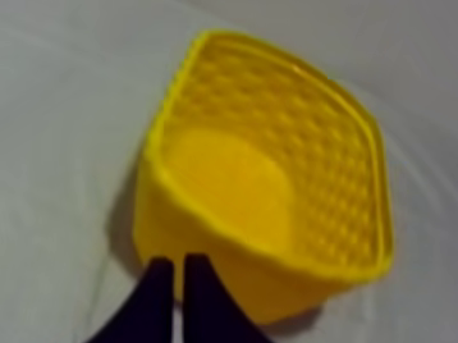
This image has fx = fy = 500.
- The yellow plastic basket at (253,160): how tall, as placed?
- 10.8 cm
